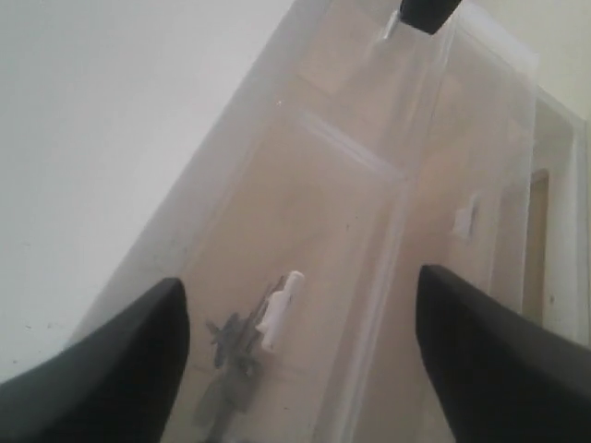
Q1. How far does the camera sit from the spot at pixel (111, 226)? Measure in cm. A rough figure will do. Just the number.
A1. 33

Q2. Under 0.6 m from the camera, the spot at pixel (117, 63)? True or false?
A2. True

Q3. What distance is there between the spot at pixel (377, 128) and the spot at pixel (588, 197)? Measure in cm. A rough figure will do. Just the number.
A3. 17

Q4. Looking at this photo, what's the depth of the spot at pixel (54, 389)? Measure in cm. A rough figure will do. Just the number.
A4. 7

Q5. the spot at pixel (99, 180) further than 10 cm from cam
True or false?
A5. True

